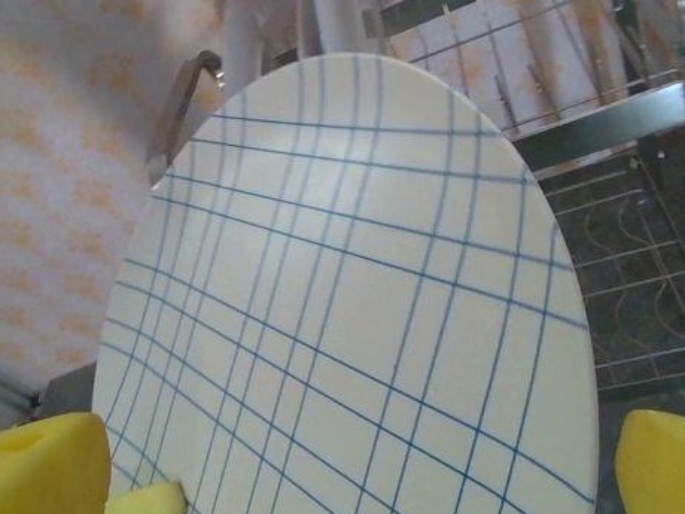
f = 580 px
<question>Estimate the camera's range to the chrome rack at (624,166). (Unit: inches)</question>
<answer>About 27.1 in from the camera.</answer>
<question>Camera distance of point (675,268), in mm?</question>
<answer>584 mm, roughly.</answer>
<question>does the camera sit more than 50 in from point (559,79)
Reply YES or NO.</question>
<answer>NO</answer>
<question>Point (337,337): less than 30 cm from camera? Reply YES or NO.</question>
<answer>YES</answer>
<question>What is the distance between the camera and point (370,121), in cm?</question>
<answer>20.3 cm, roughly.</answer>
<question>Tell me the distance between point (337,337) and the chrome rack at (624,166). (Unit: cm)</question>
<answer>Around 60.9 cm.</answer>
